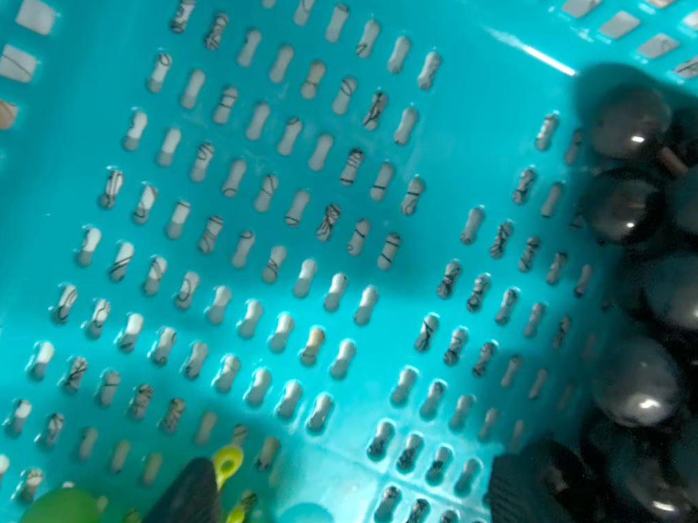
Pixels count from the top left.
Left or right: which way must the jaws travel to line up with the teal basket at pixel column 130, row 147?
left
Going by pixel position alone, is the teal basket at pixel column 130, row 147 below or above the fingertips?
above
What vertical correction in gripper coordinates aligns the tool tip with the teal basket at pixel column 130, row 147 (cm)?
up by 4.8cm
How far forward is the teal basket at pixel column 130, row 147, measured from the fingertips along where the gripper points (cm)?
5.1cm
